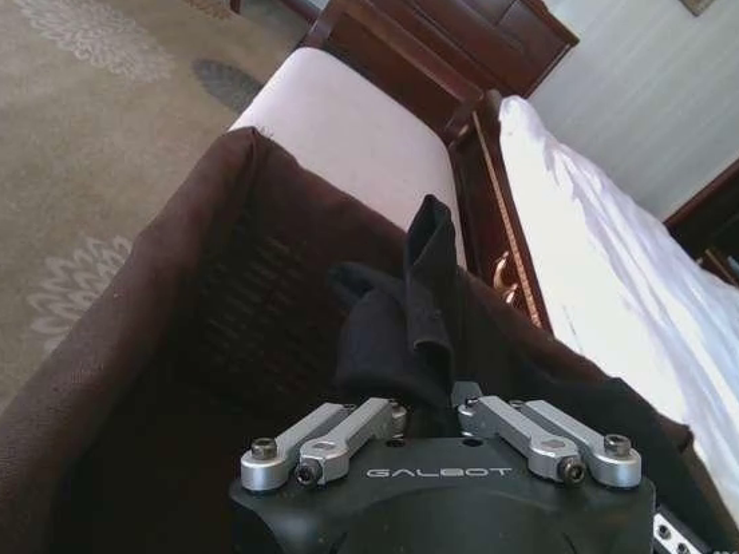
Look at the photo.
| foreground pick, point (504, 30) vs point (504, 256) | point (504, 256) |
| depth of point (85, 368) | 16.1 centimetres |
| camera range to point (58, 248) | 102.6 centimetres |
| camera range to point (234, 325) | 36.6 centimetres |
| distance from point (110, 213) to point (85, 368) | 112.9 centimetres |
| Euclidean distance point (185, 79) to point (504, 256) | 130.1 centimetres |
